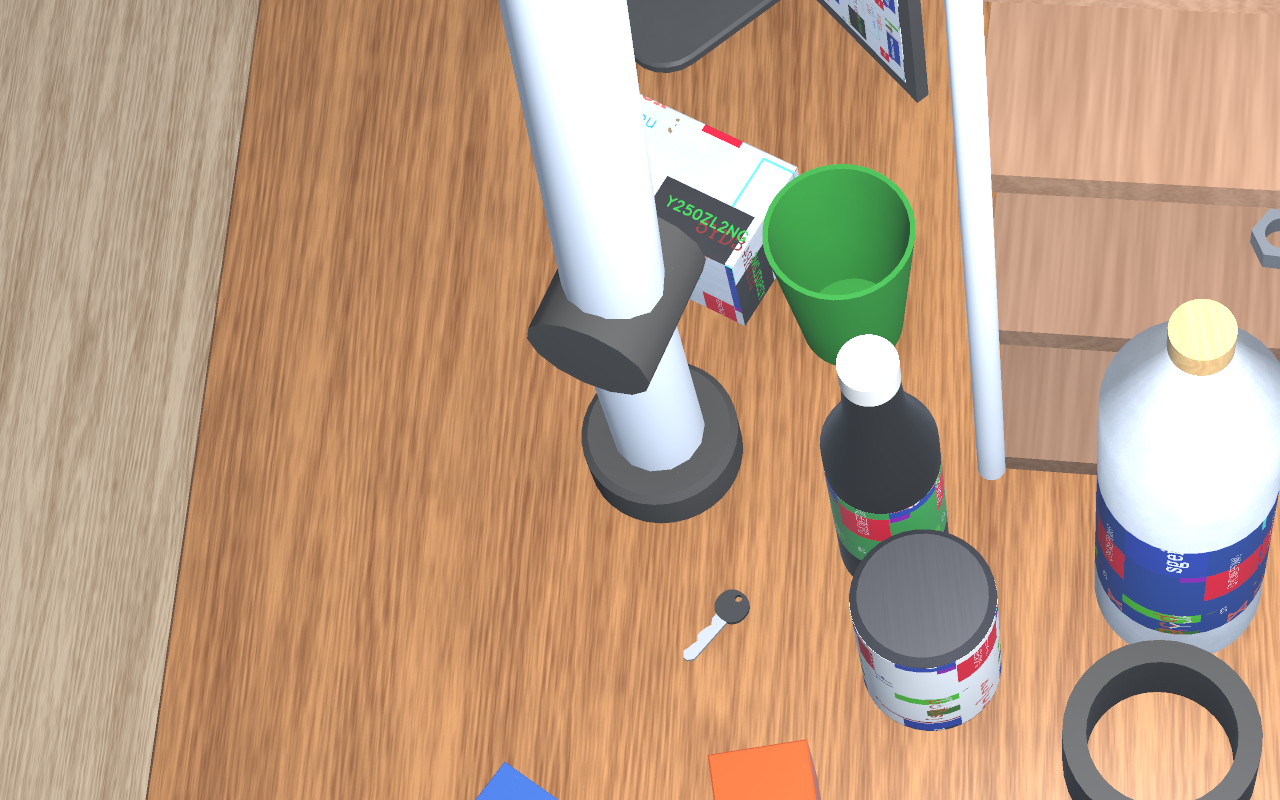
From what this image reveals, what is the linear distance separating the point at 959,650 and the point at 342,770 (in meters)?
0.355

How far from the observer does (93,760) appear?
2439 mm

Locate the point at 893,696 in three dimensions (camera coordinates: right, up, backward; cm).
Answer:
(13.1, -15.3, -146.3)

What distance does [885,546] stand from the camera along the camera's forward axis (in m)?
1.432

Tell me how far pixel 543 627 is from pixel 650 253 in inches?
11.74

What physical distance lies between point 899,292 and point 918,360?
0.079 m

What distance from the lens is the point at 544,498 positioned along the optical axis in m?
1.589

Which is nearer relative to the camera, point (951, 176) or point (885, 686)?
point (885, 686)

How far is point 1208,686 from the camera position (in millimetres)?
1455

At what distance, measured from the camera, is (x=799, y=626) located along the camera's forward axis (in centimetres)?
153.7

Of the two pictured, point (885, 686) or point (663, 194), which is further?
point (663, 194)

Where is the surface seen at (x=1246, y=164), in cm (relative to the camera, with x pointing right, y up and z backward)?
(26.6, 10.3, -124.3)

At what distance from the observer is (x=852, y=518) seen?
57.20 inches

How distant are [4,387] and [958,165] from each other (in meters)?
1.541

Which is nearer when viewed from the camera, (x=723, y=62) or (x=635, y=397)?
(x=635, y=397)

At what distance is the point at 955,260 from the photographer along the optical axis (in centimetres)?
161.6

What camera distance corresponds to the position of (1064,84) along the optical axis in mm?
1272
